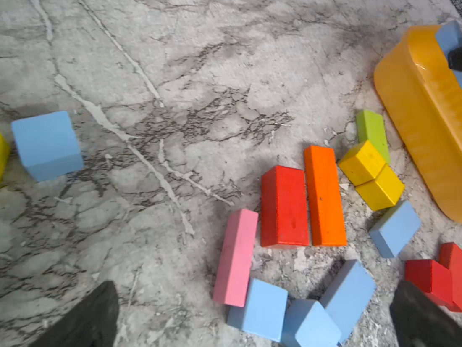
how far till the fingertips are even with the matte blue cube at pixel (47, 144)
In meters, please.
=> 0.085 meters.
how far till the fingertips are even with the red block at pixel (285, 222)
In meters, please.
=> 0.101 meters.
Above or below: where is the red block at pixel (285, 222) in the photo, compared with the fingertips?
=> Above.
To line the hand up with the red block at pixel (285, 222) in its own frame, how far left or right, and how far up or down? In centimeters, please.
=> Right by 2.6 centimeters, down by 6.6 centimeters.
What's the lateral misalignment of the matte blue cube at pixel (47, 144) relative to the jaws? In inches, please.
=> Left by 4.8 inches.
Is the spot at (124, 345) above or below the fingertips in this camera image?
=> Below.
